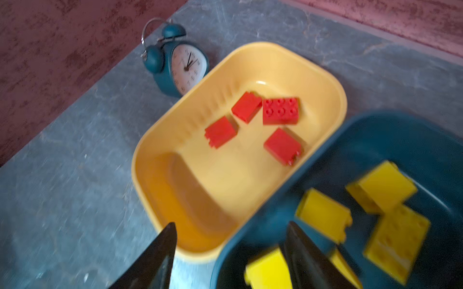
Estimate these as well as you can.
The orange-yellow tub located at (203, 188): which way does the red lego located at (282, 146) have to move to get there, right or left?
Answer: Left
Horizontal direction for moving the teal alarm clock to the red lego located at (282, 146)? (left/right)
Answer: Right
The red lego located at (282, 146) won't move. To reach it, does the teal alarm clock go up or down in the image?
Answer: Down
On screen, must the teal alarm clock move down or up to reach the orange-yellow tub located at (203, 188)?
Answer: Down
